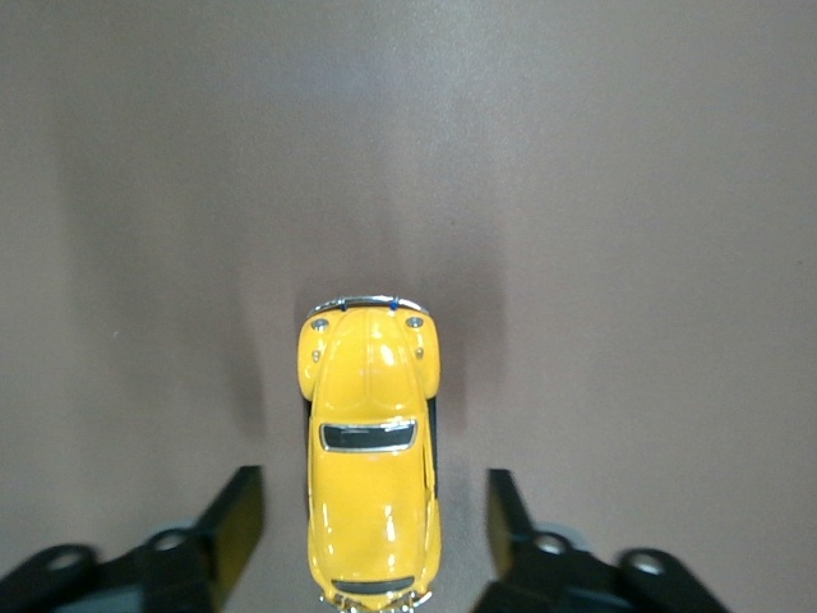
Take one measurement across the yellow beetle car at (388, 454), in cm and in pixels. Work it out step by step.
True size ≈ 4.1 cm
Edges: (308, 454), (436, 454)
Size in pixels = 436 - 308 = 128 px
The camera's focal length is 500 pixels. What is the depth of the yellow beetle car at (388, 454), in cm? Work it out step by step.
Depth = focal length · true size / size in pixels = 500 · 4.1 / 128 = 16.0 cm
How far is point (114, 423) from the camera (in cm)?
17.8
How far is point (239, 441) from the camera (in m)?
0.181
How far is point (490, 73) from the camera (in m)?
0.175
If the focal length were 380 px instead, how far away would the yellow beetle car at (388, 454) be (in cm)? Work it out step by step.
Depth = focal length · true size / size in pixels = 380 · 4.1 / 128 = 12.2 cm
